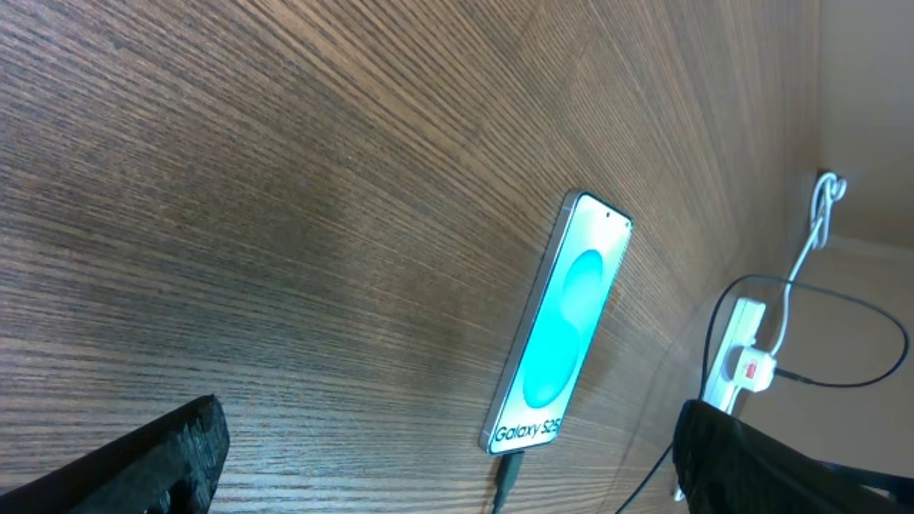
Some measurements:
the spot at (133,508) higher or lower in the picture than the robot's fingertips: lower
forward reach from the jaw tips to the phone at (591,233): 6.2 in
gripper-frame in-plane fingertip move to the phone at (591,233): right: 2.8 in, down: 1.0 in
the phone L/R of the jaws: right
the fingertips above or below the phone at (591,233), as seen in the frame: below
